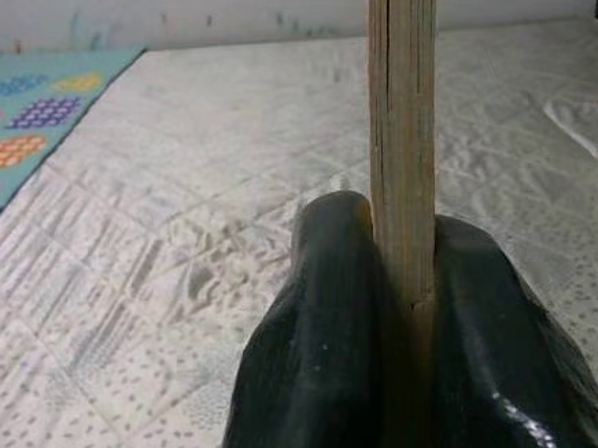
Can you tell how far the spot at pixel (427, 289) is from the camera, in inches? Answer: Somewhere near 3.1 inches.
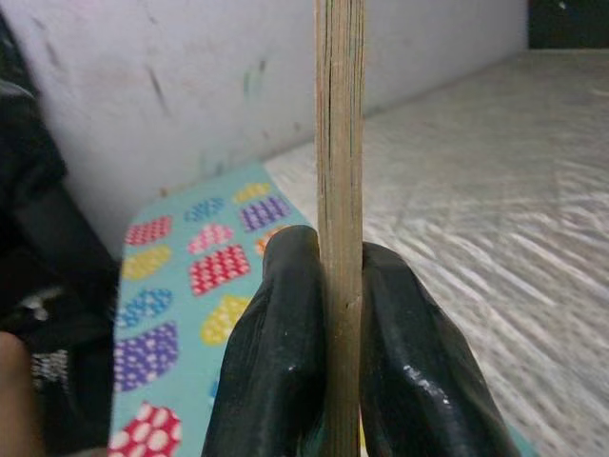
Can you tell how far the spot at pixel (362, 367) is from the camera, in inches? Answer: Somewhere near 3.1 inches.
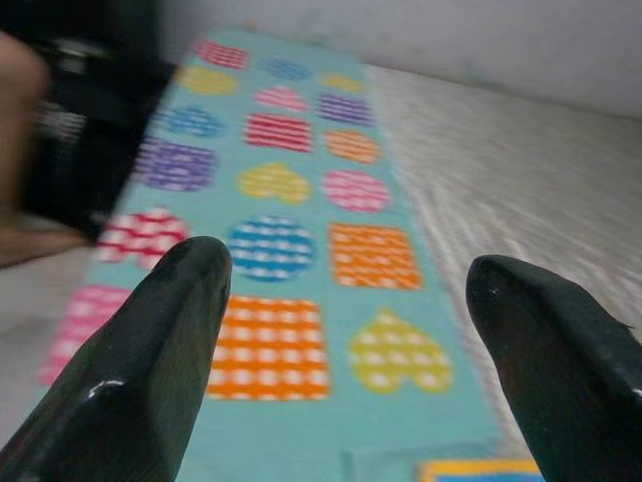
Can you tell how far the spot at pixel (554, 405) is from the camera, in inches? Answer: Somewhere near 2.7 inches.
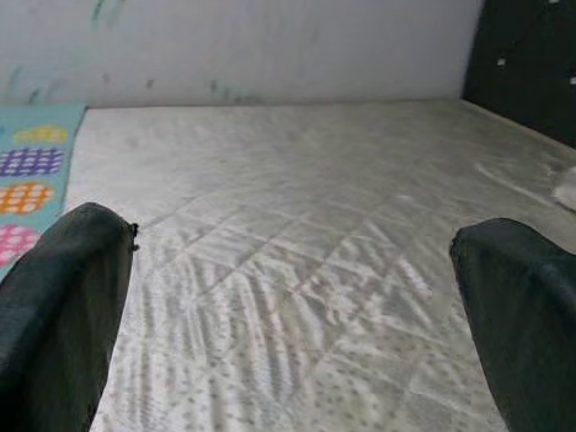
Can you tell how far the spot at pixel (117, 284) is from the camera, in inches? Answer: Somewhere near 3.6 inches.
